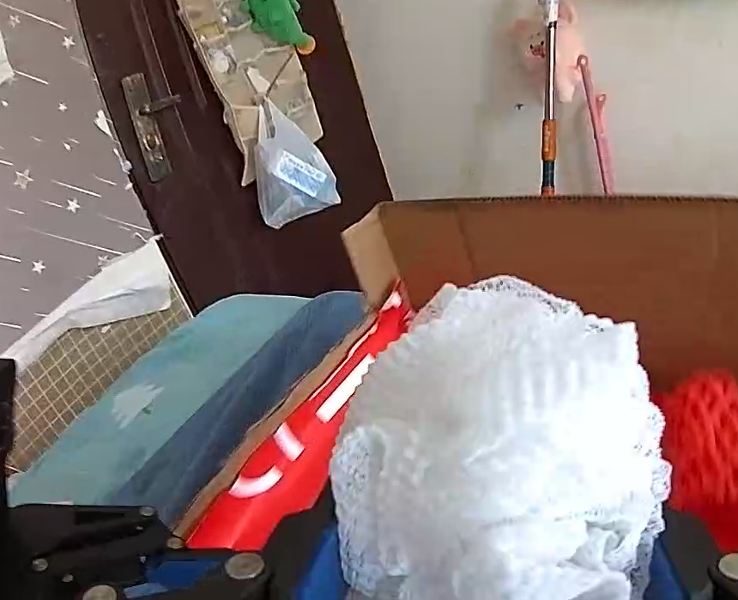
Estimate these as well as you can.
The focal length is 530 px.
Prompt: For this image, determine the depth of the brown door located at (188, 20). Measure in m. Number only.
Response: 1.11

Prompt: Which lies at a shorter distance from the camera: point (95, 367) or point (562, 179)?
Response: point (95, 367)

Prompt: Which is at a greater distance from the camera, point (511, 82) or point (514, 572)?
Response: point (511, 82)

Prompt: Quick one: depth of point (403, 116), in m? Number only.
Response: 1.57

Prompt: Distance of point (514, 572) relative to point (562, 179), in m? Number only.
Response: 1.36

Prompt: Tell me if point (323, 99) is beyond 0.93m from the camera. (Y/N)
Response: Y

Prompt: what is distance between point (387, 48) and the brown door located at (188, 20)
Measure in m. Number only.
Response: 0.62

